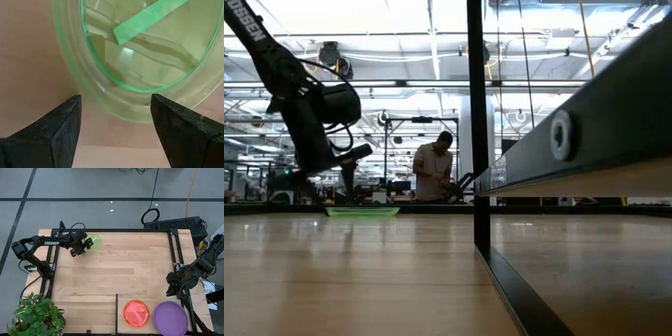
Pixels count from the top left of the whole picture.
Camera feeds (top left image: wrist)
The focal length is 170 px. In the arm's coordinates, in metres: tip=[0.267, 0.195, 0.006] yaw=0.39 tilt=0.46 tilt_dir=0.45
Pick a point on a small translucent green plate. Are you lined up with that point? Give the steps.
Small translucent green plate: pixel (152, 34)
Going straight down, the gripper lands at: (109, 97)
Offset right in the image ≈ 0.032 m
Offset up in the image ≈ 0.041 m
Image right, in the arm's axes = (cos(yaw), sin(yaw)) = (cos(0.39), sin(0.39)) = (0.925, 0.380)
Image up, in the arm's axes = (-sin(yaw), cos(yaw)) = (-0.380, 0.925)
Move = offset right * image right + offset up * image up = 0.032 * (0.925, 0.380) + 0.041 * (-0.380, 0.925) = (0.014, 0.050) m
New position = tip + move = (0.267, 0.195) + (0.014, 0.050) = (0.281, 0.245) m
Length of the move = sqrt(0.014^2 + 0.050^2) = 0.052 m
Lined up (within 0.02 m)? 0.052 >= 0.02, so no
